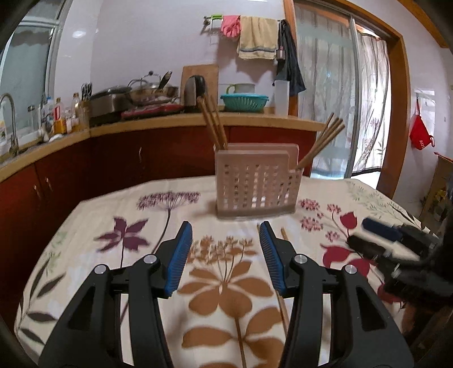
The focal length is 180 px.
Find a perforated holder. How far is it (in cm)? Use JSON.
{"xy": [257, 177], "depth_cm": 32.5}
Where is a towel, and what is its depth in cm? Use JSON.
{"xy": [258, 38], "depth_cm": 83.9}
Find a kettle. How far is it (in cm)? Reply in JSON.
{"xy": [195, 87], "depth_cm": 84.6}
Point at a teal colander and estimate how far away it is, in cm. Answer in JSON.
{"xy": [239, 102], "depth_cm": 89.8}
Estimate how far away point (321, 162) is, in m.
1.45
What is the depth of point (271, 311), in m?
0.17
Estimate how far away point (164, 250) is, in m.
0.09
